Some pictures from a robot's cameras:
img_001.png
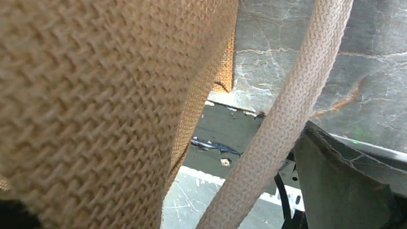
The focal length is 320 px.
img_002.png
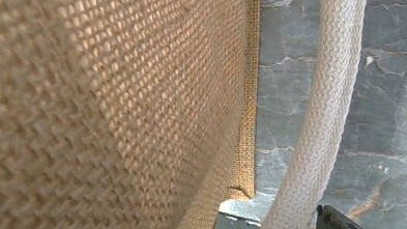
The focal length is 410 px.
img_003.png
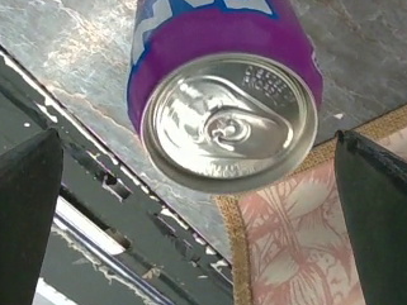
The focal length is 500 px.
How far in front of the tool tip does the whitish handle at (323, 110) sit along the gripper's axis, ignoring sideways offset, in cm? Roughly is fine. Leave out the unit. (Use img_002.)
1
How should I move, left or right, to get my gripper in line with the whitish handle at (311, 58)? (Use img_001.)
right
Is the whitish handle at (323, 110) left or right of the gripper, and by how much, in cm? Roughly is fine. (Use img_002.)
3 right
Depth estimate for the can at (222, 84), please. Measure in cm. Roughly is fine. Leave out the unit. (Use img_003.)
14
